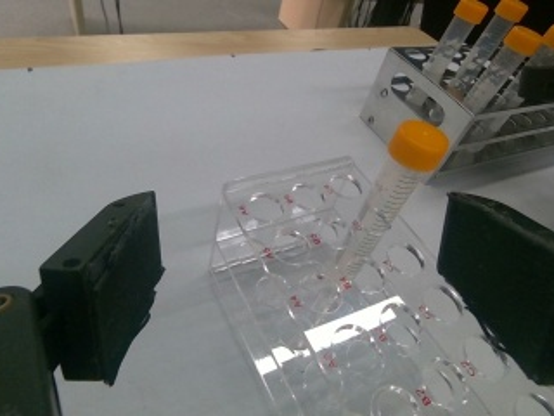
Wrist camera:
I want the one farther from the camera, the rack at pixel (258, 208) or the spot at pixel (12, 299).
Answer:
rack at pixel (258, 208)
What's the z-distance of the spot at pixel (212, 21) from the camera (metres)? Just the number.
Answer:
2.143
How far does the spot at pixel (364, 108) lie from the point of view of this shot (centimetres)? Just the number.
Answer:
37.4
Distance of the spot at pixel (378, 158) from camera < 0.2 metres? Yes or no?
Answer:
No
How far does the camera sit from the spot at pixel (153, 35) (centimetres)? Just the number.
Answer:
45.4
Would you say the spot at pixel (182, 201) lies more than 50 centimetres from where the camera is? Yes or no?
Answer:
No
